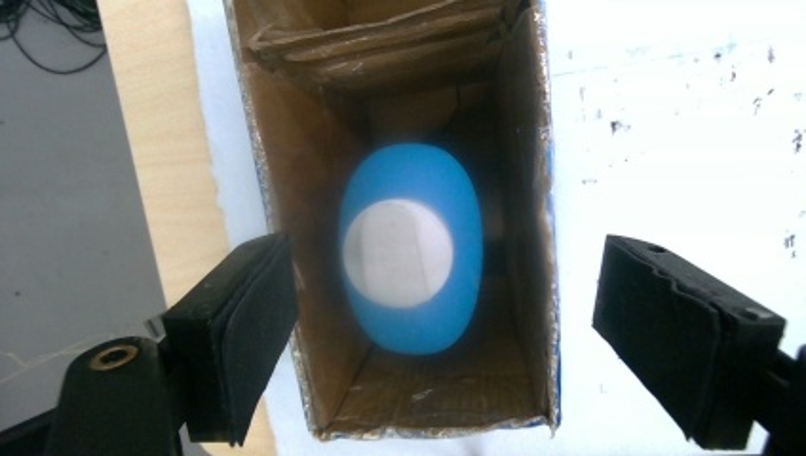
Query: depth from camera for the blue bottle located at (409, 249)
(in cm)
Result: 11.4
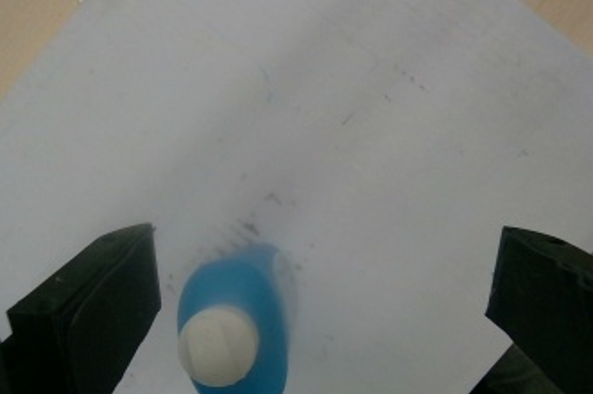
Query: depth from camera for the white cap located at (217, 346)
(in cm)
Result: 15.6
